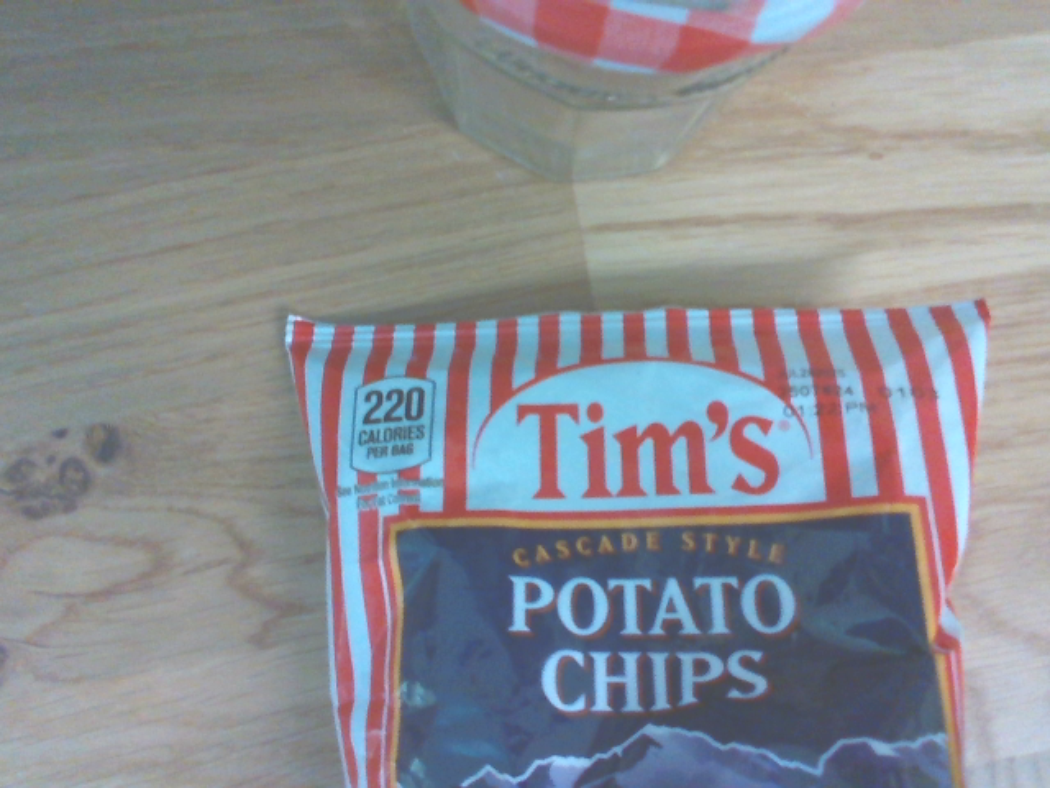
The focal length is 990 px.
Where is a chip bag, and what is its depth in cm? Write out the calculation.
Location: (647, 549)
Opposite edges: (328, 545), (963, 545)
Apparent size = 963 - 328 = 635 px
True size ≈ 10.6 cm
Depth = focal length · true size / apparent size = 990 · 10.6 / 635 = 16.5 cm
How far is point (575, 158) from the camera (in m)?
0.19
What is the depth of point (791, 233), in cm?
21.2
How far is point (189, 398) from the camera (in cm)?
20.0
